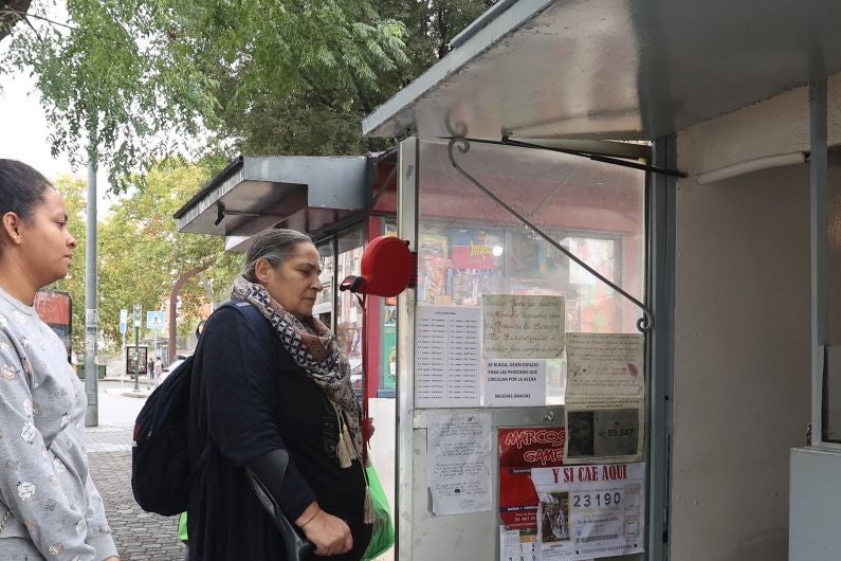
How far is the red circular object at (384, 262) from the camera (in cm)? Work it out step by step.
Opposite edges: (388, 235), (388, 298)
Physical size ≈ 24.1 cm
Size in pixels = 298 - 235 = 63 px
Focal length ≈ 1030 px
Distance = focal length × physical size / size in pixels = 1030 × 24.1 / 63 = 394.0 cm
